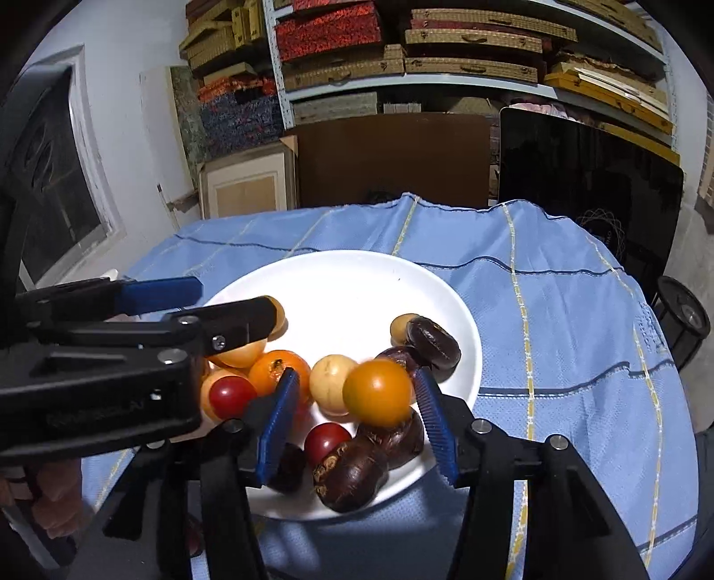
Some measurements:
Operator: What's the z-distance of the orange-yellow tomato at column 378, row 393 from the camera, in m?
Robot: 0.129
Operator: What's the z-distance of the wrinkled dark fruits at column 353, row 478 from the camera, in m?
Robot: 0.103
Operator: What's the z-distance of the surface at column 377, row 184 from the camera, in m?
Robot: 1.089
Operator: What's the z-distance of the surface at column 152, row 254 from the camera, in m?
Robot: 0.478
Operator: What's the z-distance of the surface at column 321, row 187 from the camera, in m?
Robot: 1.156
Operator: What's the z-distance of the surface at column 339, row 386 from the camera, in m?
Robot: 0.156
